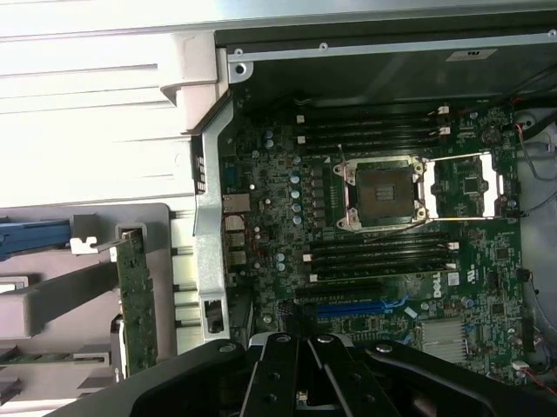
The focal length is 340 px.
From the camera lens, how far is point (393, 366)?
96 millimetres

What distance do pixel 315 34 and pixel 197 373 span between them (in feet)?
0.612

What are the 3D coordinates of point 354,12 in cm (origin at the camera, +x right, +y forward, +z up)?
(8.1, 35.5, 21.0)

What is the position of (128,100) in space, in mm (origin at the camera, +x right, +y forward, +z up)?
(-159, 362, 120)

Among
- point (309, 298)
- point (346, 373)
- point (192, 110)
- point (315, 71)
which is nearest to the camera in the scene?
point (346, 373)

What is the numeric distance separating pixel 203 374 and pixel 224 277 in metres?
0.110

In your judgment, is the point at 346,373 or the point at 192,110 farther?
the point at 192,110

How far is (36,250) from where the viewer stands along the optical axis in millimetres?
291

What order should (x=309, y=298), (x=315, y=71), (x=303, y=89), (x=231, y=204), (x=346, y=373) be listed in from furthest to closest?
(x=309, y=298) > (x=231, y=204) > (x=303, y=89) > (x=315, y=71) > (x=346, y=373)

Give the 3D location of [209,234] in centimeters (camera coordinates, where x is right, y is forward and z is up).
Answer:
(-4.0, 20.0, -1.2)

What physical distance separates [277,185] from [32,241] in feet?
0.713

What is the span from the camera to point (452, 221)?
353 mm

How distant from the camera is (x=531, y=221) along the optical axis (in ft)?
1.192

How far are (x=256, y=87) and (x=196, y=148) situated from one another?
8.7cm

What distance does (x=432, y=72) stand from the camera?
272 millimetres

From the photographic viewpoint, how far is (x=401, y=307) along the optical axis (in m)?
0.355

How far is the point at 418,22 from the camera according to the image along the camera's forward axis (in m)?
0.202

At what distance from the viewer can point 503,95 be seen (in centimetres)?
29.4

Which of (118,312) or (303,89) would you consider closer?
(303,89)

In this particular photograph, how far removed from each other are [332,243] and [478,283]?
0.525 feet

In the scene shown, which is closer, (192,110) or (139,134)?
(192,110)

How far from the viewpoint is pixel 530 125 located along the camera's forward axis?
36.6 centimetres

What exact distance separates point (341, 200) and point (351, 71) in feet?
0.450
